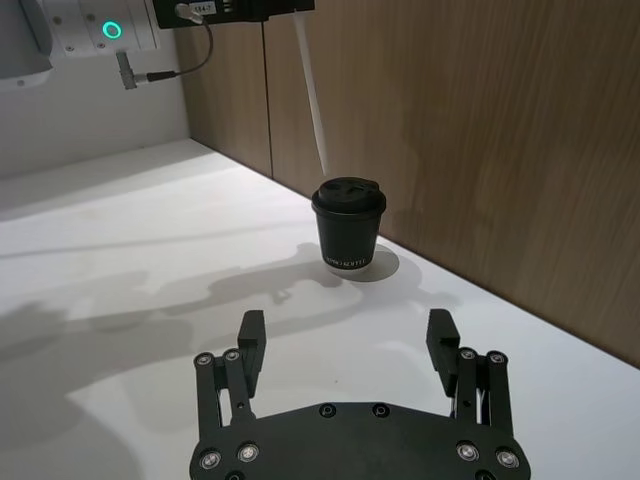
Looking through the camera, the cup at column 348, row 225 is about 45 cm away.
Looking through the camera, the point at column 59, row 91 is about 79 cm away.
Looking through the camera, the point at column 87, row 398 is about 35 cm away.
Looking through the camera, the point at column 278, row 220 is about 63 cm away.
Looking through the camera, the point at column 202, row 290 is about 48 cm away.
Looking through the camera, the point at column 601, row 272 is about 37 cm away.
